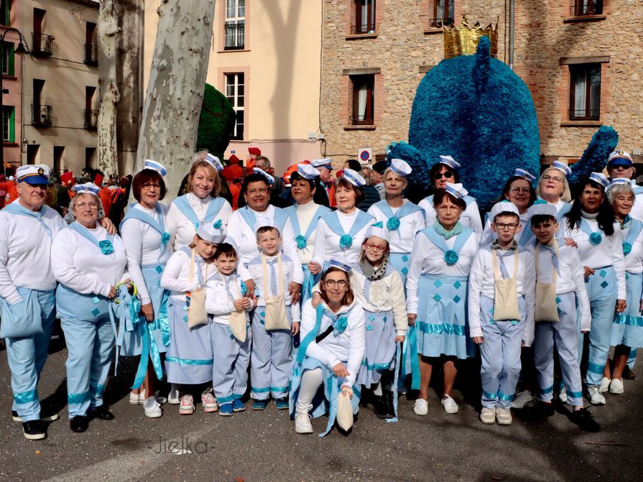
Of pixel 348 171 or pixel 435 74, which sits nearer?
pixel 348 171

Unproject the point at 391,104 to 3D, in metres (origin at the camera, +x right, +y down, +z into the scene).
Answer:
(2.20, -4.27, 23.71)

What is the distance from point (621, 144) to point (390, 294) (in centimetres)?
1737

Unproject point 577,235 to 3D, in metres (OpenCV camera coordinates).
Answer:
(1.92, -0.04, 5.65)

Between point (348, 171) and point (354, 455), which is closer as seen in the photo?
point (354, 455)

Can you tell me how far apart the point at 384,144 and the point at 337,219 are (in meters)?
18.7

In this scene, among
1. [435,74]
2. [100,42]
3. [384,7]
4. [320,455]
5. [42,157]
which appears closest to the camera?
[320,455]

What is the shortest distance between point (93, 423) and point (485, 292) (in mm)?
2874

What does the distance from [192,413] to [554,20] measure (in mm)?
19004

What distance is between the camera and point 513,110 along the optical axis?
7.61m

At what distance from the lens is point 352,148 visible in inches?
963

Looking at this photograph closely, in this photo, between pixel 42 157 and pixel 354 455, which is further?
pixel 42 157

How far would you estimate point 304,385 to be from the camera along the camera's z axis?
5212 mm

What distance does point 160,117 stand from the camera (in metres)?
8.14

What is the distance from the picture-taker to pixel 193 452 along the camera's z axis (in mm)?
4763

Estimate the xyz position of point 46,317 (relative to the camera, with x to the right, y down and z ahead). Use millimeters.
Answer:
(-1836, 508, 5083)

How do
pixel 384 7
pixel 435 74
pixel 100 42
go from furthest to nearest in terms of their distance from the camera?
pixel 384 7
pixel 100 42
pixel 435 74

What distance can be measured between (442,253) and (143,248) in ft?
7.13

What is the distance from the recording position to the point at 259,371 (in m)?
5.64

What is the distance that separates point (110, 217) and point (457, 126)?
3919mm

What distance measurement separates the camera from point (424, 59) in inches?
906

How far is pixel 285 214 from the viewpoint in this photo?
19.7 ft

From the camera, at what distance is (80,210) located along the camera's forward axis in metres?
5.07
